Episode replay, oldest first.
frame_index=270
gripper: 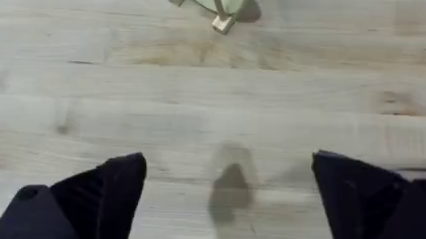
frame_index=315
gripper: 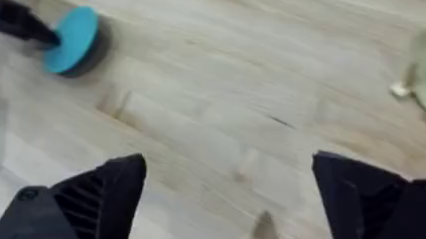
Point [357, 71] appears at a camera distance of 17.4 inches.
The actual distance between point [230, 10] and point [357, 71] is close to 7.7 inches.
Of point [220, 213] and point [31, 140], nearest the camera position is point [220, 213].
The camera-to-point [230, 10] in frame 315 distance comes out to 20.8 inches.
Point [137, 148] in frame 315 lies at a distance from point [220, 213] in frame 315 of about 5.8 inches.
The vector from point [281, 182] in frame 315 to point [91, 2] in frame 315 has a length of 16.9 inches.
